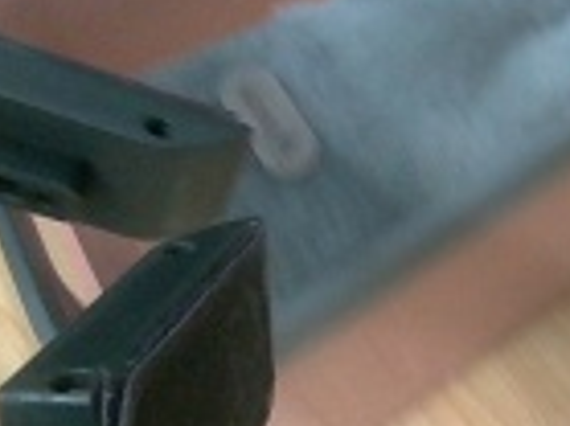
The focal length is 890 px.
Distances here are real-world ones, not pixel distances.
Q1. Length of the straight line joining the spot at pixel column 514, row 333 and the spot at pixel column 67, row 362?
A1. About 21.7 centimeters.

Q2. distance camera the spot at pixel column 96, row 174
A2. 11.3 centimeters or so.

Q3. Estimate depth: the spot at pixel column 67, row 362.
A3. Depth: 6.9 centimeters.

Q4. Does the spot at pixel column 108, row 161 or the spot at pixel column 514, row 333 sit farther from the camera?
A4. That would be the spot at pixel column 514, row 333.

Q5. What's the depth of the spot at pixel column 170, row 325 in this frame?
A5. Roughly 7.4 centimeters.

